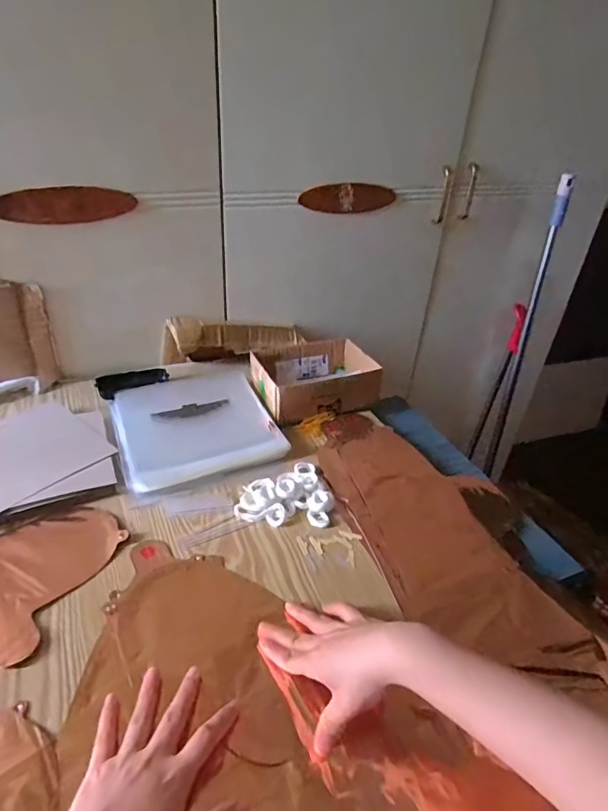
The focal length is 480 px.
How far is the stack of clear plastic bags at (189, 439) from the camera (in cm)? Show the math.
Edges: (125, 480), (285, 437)
True size ≈ 24.6 cm
Size in the image = √((285 − 125)² + (480 − 437)²) = 166 px
Depth = focal length × true size / size in the image = 480 × 24.6 / 166 = 71.1 cm
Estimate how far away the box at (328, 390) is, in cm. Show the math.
Edges: (256, 391), (381, 368)
True size ≈ 21.5 cm
Size in the image = √((381 − 256)² + (391 − 368)²) = 127 px
Depth = focal length × true size / size in the image = 480 × 21.5 / 127 = 81.3 cm
